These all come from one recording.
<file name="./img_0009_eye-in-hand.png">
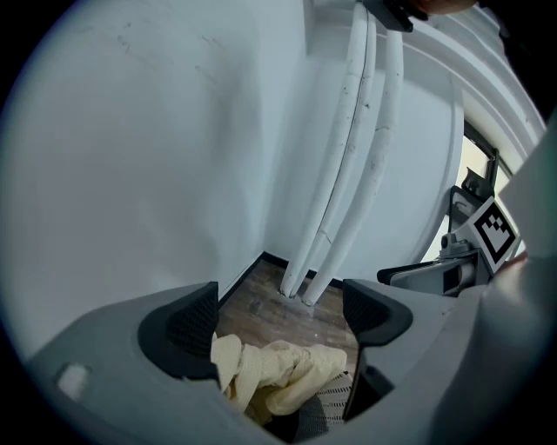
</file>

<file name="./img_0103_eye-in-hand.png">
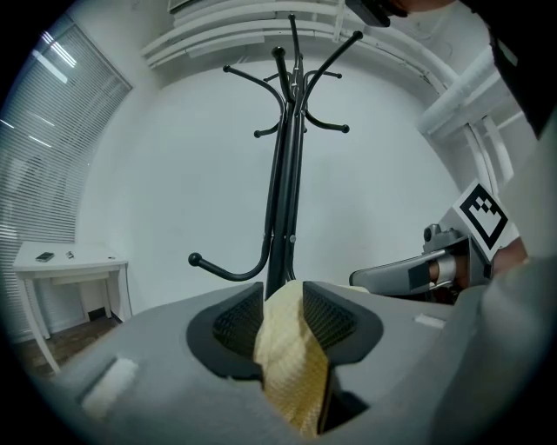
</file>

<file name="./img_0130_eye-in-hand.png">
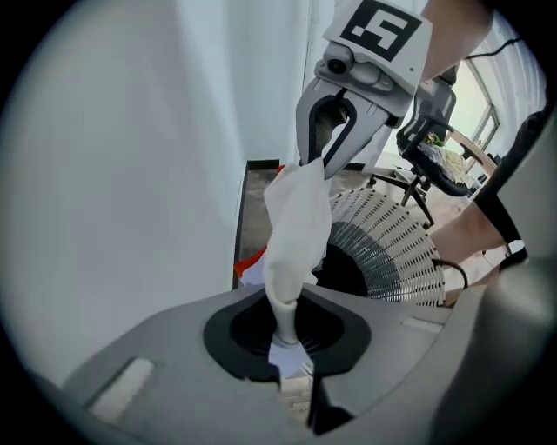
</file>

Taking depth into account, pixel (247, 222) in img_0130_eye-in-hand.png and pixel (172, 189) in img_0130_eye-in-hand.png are 55cm apart.
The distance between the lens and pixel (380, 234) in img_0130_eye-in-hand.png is 35cm.
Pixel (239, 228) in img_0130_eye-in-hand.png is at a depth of 66cm.
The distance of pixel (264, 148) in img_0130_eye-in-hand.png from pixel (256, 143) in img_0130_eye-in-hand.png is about 7cm.
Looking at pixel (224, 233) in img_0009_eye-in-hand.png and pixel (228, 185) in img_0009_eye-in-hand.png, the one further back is pixel (224, 233) in img_0009_eye-in-hand.png.
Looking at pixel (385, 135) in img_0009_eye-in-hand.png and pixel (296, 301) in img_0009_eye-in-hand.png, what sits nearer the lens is pixel (385, 135) in img_0009_eye-in-hand.png.
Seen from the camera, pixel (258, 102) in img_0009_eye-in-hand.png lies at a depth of 37cm.
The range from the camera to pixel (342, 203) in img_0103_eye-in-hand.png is 60cm.
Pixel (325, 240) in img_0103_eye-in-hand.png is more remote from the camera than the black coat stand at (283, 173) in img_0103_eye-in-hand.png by 37cm.
